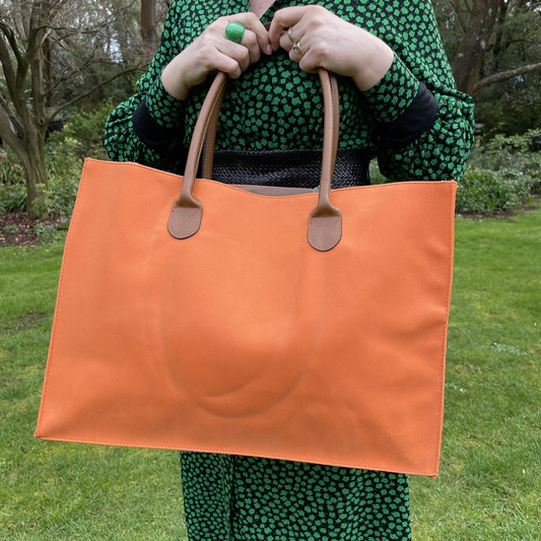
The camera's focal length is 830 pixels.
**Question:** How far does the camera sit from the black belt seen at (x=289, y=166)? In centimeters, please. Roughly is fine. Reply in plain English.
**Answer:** Looks like 107 cm.

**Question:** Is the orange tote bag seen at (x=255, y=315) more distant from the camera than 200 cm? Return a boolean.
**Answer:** False

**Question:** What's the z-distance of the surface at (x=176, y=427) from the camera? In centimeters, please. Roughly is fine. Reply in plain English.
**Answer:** Depth: 99 cm.

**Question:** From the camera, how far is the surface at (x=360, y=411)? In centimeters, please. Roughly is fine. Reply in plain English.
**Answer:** 94 cm or so.

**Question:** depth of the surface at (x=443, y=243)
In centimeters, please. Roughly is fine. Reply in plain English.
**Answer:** Roughly 94 cm.

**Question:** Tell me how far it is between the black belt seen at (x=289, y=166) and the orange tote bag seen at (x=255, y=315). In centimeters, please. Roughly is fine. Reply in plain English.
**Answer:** About 22 cm.

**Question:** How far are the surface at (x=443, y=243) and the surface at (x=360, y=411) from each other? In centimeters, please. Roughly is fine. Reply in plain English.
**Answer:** They're about 21 cm apart.

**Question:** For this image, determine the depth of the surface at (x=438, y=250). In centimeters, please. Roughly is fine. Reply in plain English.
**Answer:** Roughly 94 cm.

